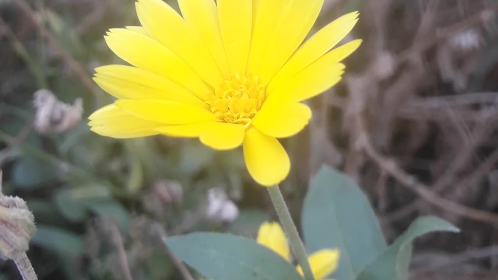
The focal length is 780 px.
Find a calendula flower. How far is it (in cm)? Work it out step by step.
Location: (281, 248)
Edge pixels: (258, 230), (334, 269)
Size in the image = sqrt((334 - 258)^2 + (269 - 230)^2) = 85 px
Physical size ≈ 2.1 cm
Depth = focal length * physical size / size in the image = 780 * 2.1 / 85 = 19.3 cm
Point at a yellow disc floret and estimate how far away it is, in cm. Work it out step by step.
Location: (237, 99)
Edge pixels: (214, 113), (262, 84)
Size in the image = sqrt((262 - 214)^2 + (113 - 84)^2) = 56 px
Physical size ≈ 1.2 cm
Depth = focal length * physical size / size in the image = 780 * 1.2 / 56 = 16.7 cm
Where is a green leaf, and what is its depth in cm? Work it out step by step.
Location: (402, 251)
Edge pixels: (357, 279), (440, 219)
Size in the image = sqrt((440 - 357)^2 + (279 - 219)^2) = 102 px
Physical size ≈ 2.2 cm
Depth = focal length * physical size / size in the image = 780 * 2.2 / 102 = 16.8 cm
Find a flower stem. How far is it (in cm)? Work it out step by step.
Location: (291, 230)
Edge pixels: (272, 187), (311, 279)
Size in the image = sqrt((311 - 272)^2 + (279 - 187)^2) = 100 px
Physical size ≈ 2.0 cm
Depth = focal length * physical size / size in the image = 780 * 2.0 / 100 = 15.6 cm
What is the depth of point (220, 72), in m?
0.179
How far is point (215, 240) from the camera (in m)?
0.173
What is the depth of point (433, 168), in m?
0.270
